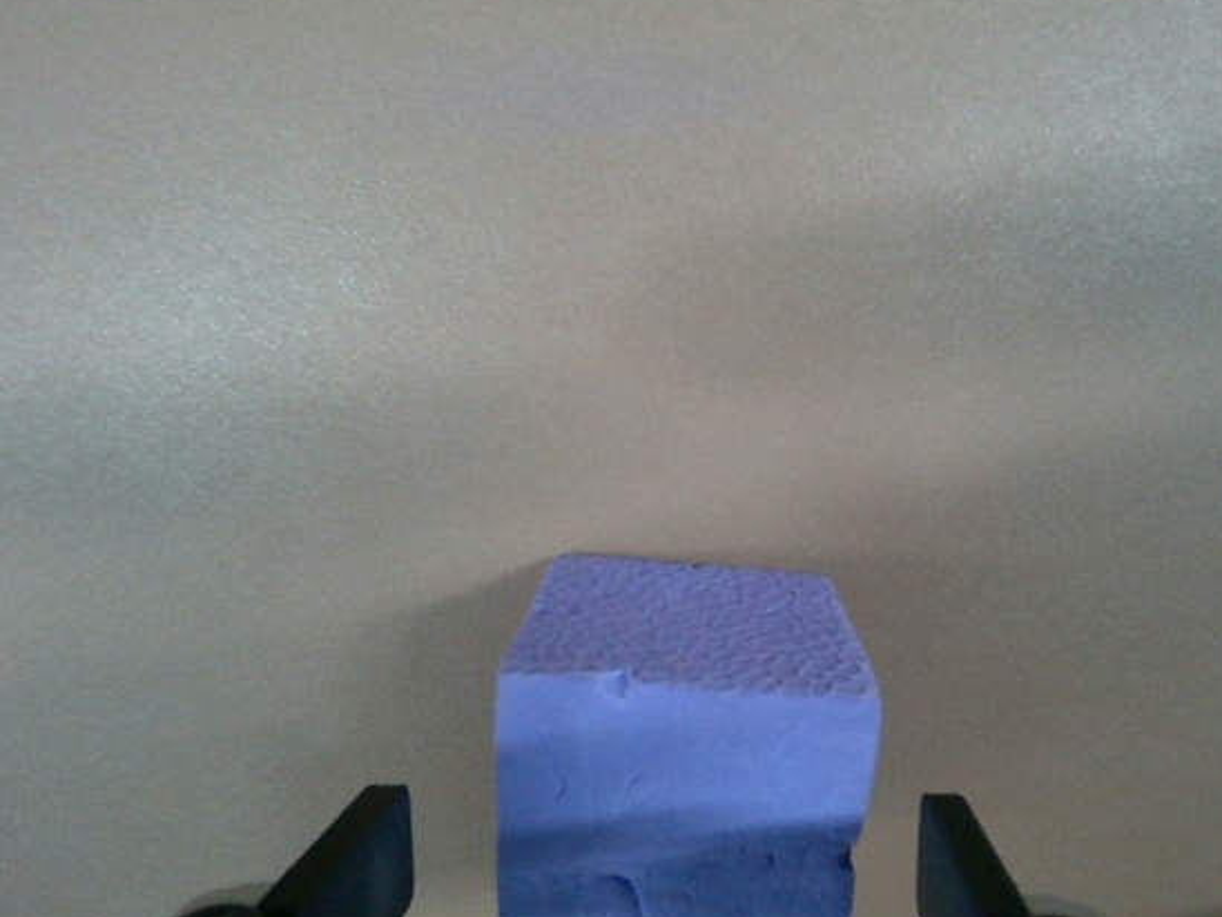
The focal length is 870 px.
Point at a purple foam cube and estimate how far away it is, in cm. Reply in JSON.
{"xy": [687, 782], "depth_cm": 13.4}
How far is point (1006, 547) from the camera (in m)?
0.186
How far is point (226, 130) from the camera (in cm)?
16.3
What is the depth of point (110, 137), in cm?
16.3
